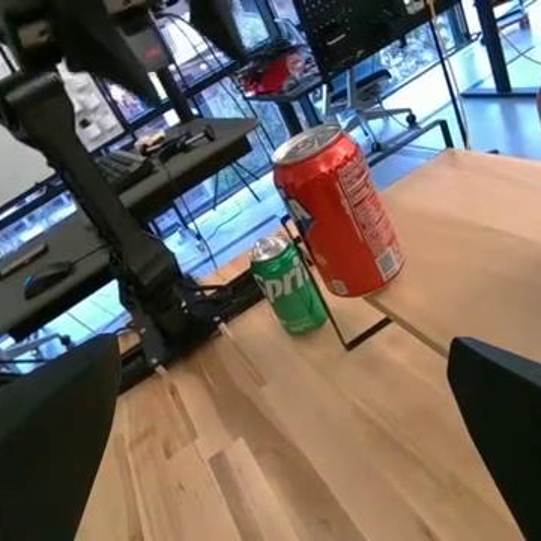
### With a gradient filter shading the upper part of the frame, which of the red can at x=323, y=175 or the green can at x=280, y=272 receives heavier shading?
The red can.

### Plotting raw top-origin pixel (x, y) centers on a standard y-up chart, which point sits nearer the chart's top, the green can at x=280, y=272 or the red can at x=323, y=175?
The green can.

